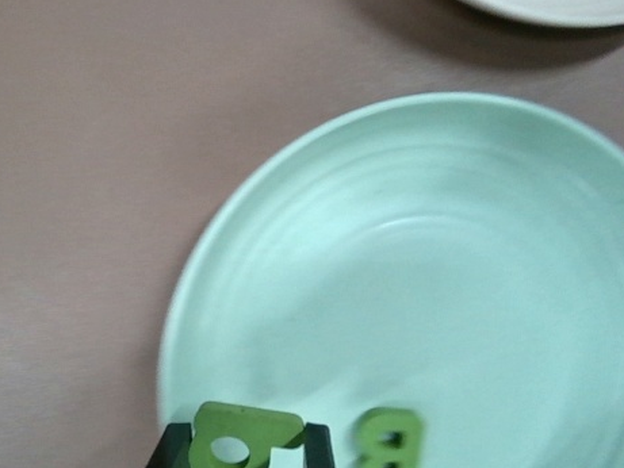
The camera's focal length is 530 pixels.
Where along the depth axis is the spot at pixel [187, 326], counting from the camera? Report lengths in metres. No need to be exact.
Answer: ~0.17 metres
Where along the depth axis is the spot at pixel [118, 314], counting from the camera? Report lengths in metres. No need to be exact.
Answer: ~0.19 metres
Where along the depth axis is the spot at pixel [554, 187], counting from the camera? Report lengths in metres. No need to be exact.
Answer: ~0.20 metres
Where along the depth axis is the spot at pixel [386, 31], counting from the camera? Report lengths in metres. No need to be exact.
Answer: ~0.20 metres
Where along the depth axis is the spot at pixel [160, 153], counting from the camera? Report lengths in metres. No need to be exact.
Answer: ~0.19 metres
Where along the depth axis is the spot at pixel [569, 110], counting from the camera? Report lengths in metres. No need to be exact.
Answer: ~0.22 metres
